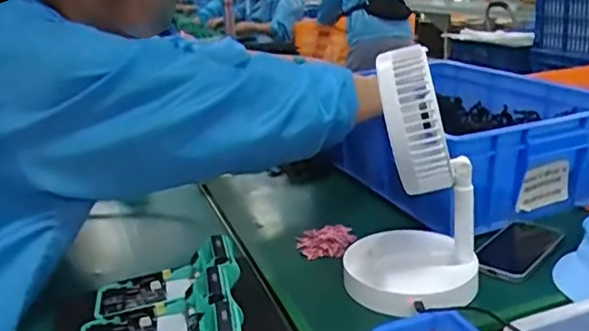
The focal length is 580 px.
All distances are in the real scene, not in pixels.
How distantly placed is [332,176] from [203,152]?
380 mm

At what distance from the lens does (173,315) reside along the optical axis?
2.142ft

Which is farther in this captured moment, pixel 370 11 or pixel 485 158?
pixel 370 11

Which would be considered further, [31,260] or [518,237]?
[518,237]

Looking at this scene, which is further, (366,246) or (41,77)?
(366,246)

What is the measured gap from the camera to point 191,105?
62.9cm

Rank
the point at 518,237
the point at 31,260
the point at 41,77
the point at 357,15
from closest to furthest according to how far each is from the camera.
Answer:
the point at 41,77
the point at 31,260
the point at 518,237
the point at 357,15

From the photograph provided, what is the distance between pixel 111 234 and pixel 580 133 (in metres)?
0.82

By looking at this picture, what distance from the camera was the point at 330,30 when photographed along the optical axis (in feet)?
7.74

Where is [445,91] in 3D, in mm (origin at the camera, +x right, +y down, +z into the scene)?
(300, -147, 1152)

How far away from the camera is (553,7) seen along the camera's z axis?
1571 millimetres

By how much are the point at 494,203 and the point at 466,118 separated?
34.5 centimetres

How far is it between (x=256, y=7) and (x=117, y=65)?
1663mm

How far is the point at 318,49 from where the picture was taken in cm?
251.7

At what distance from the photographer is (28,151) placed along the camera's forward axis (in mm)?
596

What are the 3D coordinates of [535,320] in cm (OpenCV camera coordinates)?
(21.6, 13.9, 52.2)

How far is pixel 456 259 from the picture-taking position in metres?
0.68

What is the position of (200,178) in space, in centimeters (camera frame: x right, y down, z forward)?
(-11.4, 1.6, 70.6)

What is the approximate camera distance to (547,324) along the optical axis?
51.9 cm

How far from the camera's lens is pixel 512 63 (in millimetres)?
1816

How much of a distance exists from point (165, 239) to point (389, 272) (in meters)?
0.61

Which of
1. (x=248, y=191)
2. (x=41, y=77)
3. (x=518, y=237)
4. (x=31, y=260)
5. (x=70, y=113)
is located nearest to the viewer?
(x=41, y=77)

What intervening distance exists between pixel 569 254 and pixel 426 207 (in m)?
0.22
